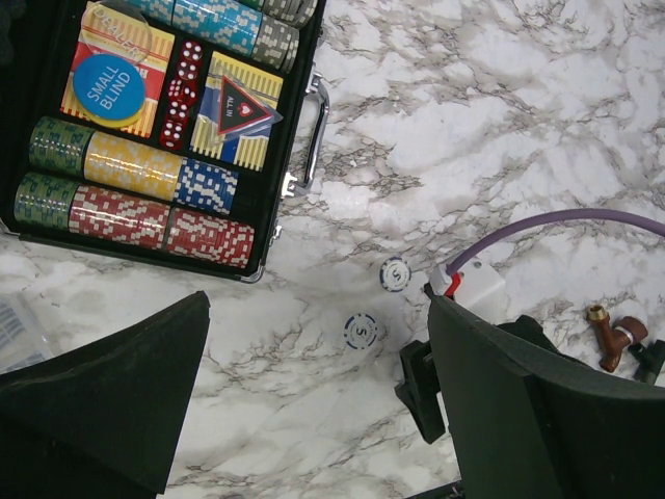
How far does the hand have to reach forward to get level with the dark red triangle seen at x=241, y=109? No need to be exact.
About 25 centimetres along the axis.
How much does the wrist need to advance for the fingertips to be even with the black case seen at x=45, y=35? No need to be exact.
24 centimetres.
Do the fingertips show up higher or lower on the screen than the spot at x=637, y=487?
In the photo, the fingertips appear higher than the spot at x=637, y=487.
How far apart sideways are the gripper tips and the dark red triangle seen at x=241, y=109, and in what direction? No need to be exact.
Estimate: 8 centimetres left.
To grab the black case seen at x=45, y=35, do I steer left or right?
Left, as far as I can tell.
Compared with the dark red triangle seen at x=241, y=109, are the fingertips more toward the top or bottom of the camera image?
The fingertips are nearer the bottom of the camera image than the dark red triangle seen at x=241, y=109.
